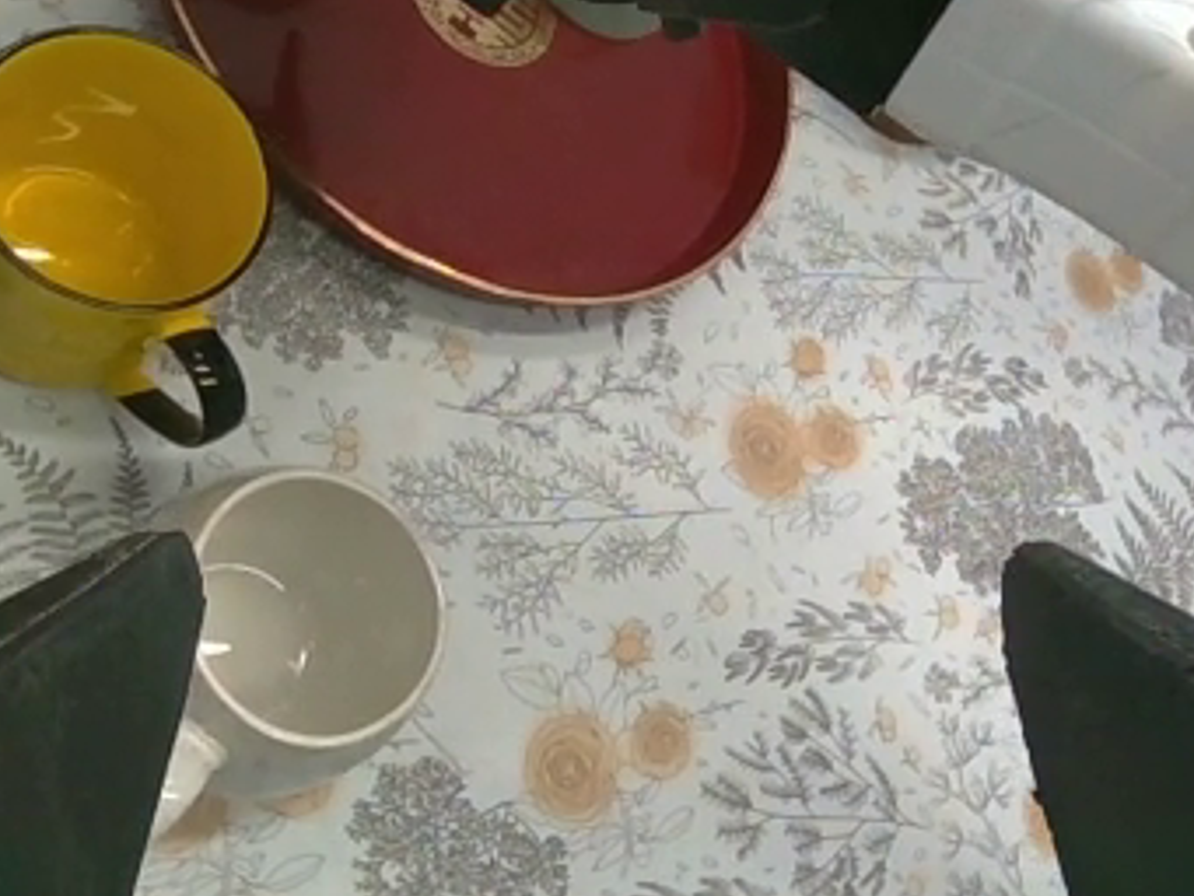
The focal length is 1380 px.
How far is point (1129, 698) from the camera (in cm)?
11.4
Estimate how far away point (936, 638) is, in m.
0.627
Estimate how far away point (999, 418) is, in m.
0.697
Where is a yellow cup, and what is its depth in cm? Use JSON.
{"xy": [113, 159], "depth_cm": 44.6}
